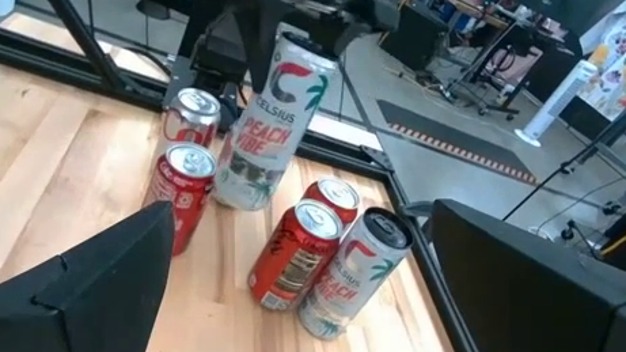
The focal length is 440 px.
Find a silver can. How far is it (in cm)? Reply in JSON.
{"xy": [190, 117], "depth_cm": 53.0}
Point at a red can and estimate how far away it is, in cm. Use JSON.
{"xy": [181, 184], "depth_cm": 43.0}
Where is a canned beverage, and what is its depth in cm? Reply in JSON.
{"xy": [299, 250], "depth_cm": 43.9}
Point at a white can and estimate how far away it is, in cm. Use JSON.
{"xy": [262, 139], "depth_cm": 38.3}
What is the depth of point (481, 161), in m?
3.539
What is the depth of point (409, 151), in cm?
312.6
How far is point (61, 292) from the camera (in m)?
0.062
